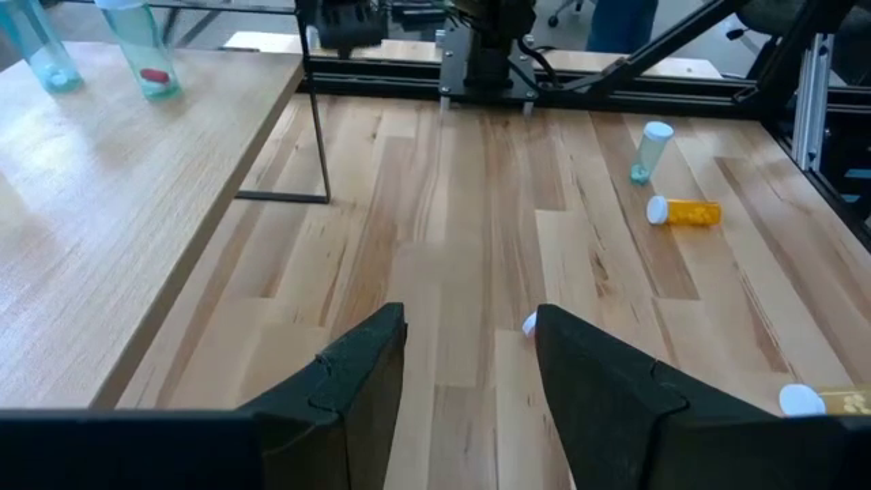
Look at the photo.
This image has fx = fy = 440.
In a depth visualization where nearer surfaces are drawn brighter, which would appear brighter, the white cap at (803, 403) or the bottle at (658, 129)?
the white cap

To make 'the bottle at (658, 129) is ___ the camera than the white cap at (803, 403)' false, which would you put in the blank, farther from or closer to?
closer to

Suppose someone nudged the bottle at (658, 129) farther from the gripper. In the camera's view, would it shift left or right?
right

If paper is unrolled rightward across the image from beyond both, which of the bottle at (658, 129) or the white cap at (803, 403) vanishes under it second?
the white cap

